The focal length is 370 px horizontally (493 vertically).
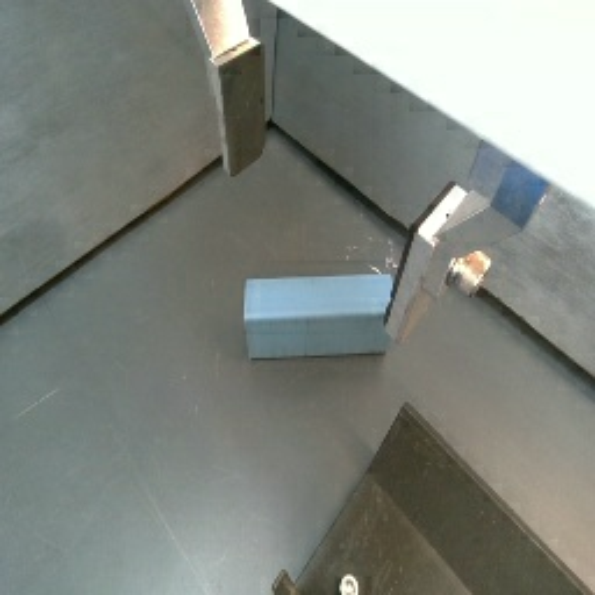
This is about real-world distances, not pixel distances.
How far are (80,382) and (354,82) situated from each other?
30.0 cm

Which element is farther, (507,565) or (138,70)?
(138,70)

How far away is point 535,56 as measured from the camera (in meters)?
0.06

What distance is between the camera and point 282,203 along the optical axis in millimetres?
342

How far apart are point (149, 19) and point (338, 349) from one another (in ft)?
0.89

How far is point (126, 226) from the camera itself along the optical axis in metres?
0.33

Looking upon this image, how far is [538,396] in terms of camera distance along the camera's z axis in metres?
0.25

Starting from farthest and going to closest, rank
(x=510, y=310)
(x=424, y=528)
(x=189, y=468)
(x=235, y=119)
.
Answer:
(x=510, y=310) → (x=189, y=468) → (x=424, y=528) → (x=235, y=119)

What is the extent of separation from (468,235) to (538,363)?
0.22 meters

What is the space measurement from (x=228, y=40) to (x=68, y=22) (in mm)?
250

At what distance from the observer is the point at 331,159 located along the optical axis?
353 millimetres

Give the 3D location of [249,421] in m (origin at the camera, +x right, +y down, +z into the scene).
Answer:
(-0.027, 0.061, 0.243)

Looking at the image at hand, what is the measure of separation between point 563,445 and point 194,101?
36.1cm

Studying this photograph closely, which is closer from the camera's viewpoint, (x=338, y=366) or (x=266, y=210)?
(x=338, y=366)

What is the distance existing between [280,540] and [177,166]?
0.844ft

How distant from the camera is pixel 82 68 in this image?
0.962ft

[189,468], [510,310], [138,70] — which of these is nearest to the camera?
[189,468]

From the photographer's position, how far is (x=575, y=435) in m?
0.24

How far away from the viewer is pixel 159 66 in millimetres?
325

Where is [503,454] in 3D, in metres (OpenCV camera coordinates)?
(0.137, 0.075, 0.233)

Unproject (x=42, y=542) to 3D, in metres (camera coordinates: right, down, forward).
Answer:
(-0.143, 0.105, 0.208)

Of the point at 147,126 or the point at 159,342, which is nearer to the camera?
the point at 159,342

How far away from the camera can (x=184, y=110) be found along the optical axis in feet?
1.11
